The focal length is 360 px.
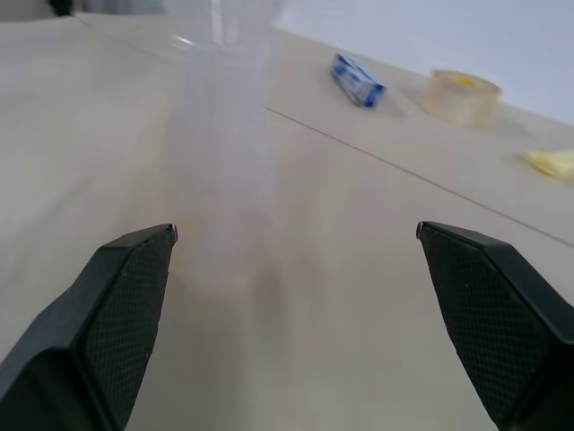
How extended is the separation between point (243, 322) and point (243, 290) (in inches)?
0.98

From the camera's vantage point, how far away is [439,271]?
0.091m

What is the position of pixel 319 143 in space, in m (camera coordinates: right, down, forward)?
(0.043, -0.080, 0.396)

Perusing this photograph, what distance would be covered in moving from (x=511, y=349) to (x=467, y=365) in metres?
0.015

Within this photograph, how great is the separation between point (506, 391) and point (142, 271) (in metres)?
0.076

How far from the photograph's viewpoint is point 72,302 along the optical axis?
6.1 centimetres

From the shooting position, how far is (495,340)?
0.068 meters

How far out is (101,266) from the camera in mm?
68

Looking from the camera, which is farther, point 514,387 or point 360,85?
point 360,85

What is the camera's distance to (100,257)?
0.235 ft

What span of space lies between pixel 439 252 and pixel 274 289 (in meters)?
0.144

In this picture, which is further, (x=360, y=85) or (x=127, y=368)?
(x=360, y=85)

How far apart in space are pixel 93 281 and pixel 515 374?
3.09 inches

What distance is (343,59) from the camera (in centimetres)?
57.9

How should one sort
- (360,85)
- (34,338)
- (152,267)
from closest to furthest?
(34,338) < (152,267) < (360,85)

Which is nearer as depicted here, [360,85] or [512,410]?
[512,410]

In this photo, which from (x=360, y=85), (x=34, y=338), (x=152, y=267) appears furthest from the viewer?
(x=360, y=85)

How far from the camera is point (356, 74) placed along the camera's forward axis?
0.530m

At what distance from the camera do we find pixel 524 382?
61mm

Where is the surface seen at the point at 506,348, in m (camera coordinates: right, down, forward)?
(0.042, 0.025, 0.065)

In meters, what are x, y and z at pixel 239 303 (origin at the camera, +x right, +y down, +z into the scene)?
(-0.024, 0.053, 0.210)

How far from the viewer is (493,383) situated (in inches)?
2.68
